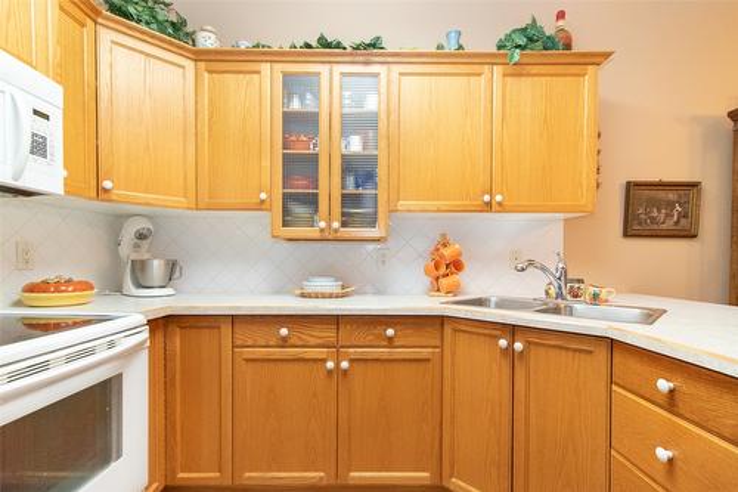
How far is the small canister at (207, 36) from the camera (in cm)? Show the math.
Edge pixels: (194, 39), (219, 39)
Physical size ≈ 12.8 cm
Size in the image = 219 - 194 = 25 px
Focal length ≈ 400 px
Depth = focal length * physical size / size in the image = 400 * 12.8 / 25 = 204.8 cm
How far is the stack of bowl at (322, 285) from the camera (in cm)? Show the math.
Edge pixels: (301, 285), (343, 285)
Physical size ≈ 22.5 cm
Size in the image = 343 - 301 = 42 px
Depth = focal length * physical size / size in the image = 400 * 22.5 / 42 = 214.3 cm
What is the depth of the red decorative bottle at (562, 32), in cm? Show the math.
Edge pixels: (557, 10), (568, 50)
Physical size ≈ 21.7 cm
Size in the image = sqrt((568 - 557)^2 + (50 - 10)^2) = 41 px
Depth = focal length * physical size / size in the image = 400 * 21.7 / 41 = 211.7 cm
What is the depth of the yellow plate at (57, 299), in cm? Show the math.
Edge pixels: (20, 300), (93, 298)
Physical size ≈ 31.1 cm
Size in the image = sqrt((93 - 20)^2 + (300 - 298)^2) = 73 px
Depth = focal length * physical size / size in the image = 400 * 31.1 / 73 = 170.4 cm
